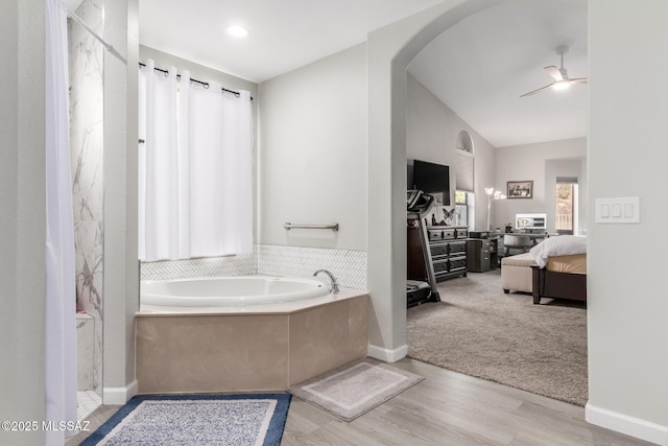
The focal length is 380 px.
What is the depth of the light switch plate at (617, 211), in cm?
184.3
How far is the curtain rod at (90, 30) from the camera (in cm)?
204.9
